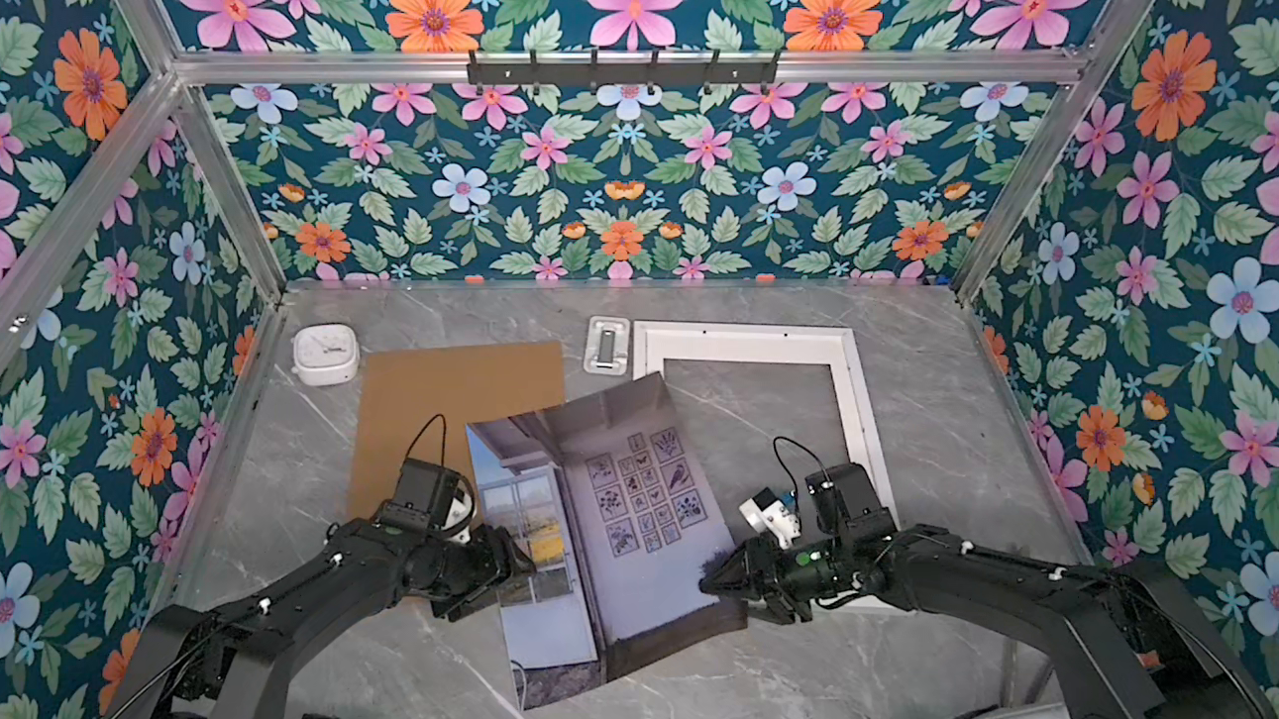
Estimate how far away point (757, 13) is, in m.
0.905
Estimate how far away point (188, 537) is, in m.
0.990
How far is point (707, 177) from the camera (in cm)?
110.7
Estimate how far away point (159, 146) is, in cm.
95.7
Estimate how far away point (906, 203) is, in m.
1.134
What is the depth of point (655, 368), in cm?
108.2
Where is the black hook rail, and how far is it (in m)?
(532, 71), 0.929 m
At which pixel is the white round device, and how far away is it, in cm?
(325, 356), 108.7 cm
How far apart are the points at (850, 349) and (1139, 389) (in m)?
0.355
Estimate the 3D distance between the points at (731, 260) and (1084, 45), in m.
0.547
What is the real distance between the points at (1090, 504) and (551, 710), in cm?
76.3
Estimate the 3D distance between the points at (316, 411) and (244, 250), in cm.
31.1
